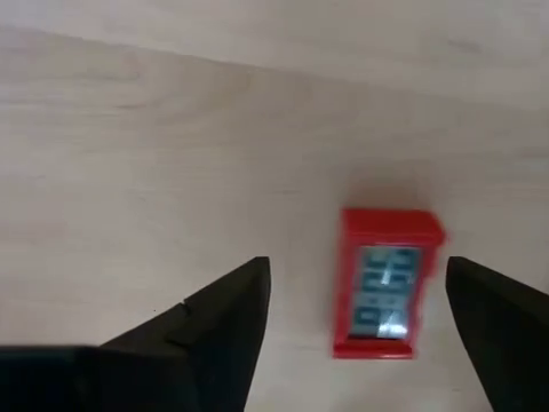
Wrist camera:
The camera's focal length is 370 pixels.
Ignoring sideways offset, the red flat rectangle at column 388, row 282 is ahead of the fingertips along the tool axis by 0.8 inches.
The lateral move that lines the hand up with the red flat rectangle at column 388, row 282 is 0.5 inches right.
To line up on the red flat rectangle at column 388, row 282, the camera view shows the gripper should go down.
